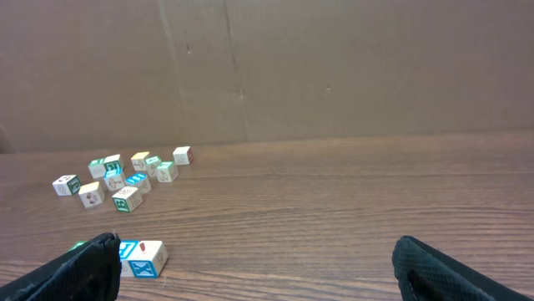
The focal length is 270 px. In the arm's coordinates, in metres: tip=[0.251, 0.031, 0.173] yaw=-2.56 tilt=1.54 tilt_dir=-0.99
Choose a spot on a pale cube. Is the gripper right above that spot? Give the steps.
Pale cube: pixel (127, 197)
Where the gripper would land: below the picture
Error right in the picture ~ -0.247 m
Error up in the picture ~ 0.290 m
Picture right, in the arm's axes = (cos(yaw), sin(yaw)) = (cos(-2.56), sin(-2.56)) = (-0.836, -0.549)
Picture up, in the arm's axes = (-sin(yaw), cos(yaw)) = (0.549, -0.836)
Move = error right * picture right + error up * picture up = -0.247 * (-0.836, -0.549) + 0.290 * (0.549, -0.836) = (0.366, -0.107) m
Goal = tip + move = (0.251, 0.031) + (0.366, -0.107) = (0.617, -0.076) m
Distance to move = sqrt(0.366**2 + (-0.107)**2) = 0.381 m
Lined up (within 0.02 m)? 0.381 >= 0.02, so no
